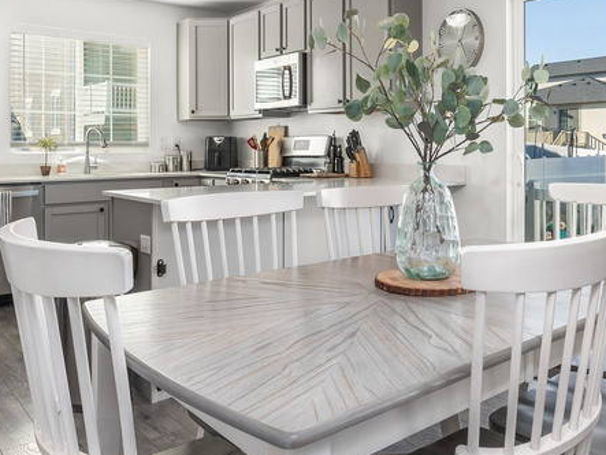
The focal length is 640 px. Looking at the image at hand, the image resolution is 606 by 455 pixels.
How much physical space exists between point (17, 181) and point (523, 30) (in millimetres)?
3588

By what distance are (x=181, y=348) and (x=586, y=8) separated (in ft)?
9.48

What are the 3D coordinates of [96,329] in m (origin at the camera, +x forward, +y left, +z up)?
(1.29, 0.36, -0.17)

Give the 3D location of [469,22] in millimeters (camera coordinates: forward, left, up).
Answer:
(3683, -1025, 1257)

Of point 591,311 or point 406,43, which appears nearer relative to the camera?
point 591,311

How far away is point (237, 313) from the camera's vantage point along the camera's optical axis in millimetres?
1536

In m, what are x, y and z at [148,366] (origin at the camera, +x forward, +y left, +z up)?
(1.21, 0.25, -0.23)

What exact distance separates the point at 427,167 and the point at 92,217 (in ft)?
13.2

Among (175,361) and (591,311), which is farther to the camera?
(175,361)

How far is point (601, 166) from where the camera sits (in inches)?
125

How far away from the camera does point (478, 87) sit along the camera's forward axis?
5.04 ft

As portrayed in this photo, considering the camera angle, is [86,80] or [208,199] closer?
[208,199]

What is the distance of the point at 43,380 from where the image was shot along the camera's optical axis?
44.1 inches

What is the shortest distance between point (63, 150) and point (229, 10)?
6.28 feet

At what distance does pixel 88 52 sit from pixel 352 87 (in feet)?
8.57

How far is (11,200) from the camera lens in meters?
4.92

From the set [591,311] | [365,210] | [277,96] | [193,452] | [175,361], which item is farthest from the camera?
[277,96]

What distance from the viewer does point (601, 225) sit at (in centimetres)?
236

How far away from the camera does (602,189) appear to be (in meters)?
2.22

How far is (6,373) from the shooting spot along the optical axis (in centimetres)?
362

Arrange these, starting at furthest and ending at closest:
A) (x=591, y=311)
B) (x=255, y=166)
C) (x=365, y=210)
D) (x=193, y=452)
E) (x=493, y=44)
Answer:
(x=255, y=166) > (x=493, y=44) > (x=365, y=210) > (x=193, y=452) > (x=591, y=311)

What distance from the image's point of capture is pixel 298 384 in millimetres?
1092

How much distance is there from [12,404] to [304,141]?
268 cm
